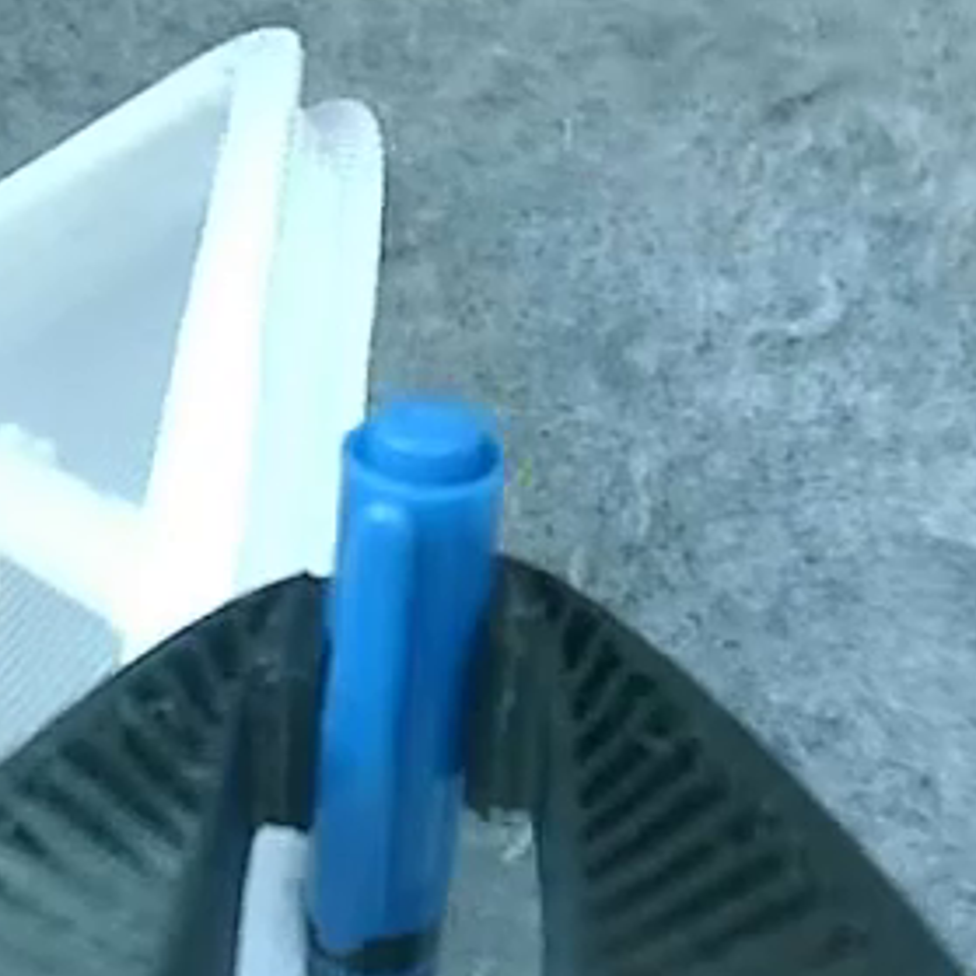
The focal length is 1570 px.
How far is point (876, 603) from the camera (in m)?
0.244
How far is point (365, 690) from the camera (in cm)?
11.8
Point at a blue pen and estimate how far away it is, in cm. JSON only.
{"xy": [421, 484], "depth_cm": 11.5}
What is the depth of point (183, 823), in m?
0.097
